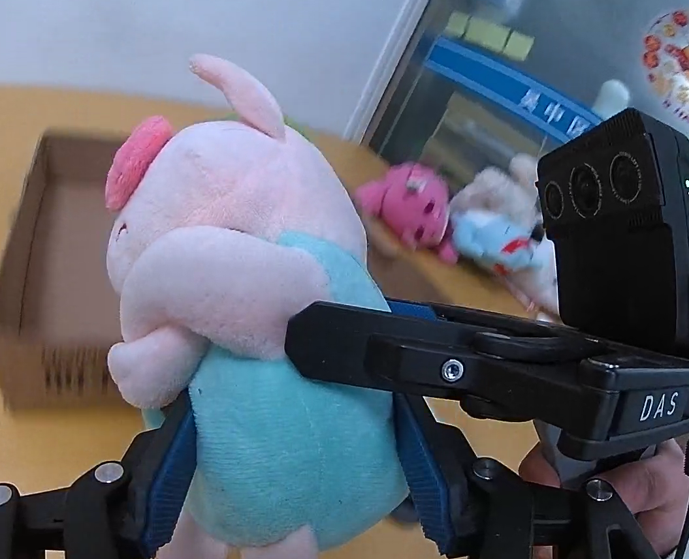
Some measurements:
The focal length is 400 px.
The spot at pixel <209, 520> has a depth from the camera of 98 mm.
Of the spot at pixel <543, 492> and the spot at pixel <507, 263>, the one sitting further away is the spot at pixel <507, 263>.
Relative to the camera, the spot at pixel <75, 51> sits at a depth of 691 mm.
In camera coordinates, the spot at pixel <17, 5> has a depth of 528 mm.
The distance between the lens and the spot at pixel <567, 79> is 836 mm.
